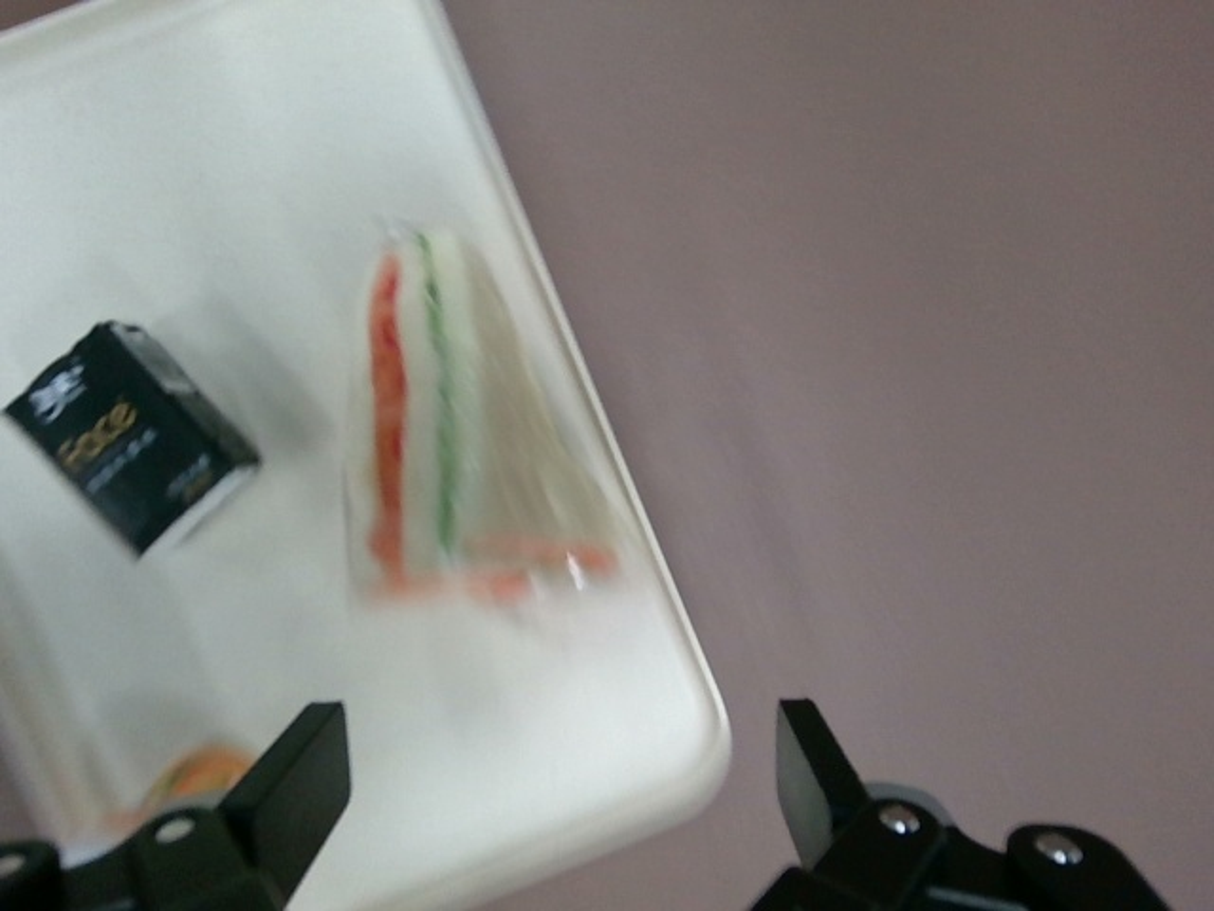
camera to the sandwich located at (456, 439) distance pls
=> Around 24.1 cm.
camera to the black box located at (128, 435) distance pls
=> Around 26.4 cm.
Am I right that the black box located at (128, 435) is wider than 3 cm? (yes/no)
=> Yes.
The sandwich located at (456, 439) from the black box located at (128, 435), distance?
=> Around 12.7 cm.
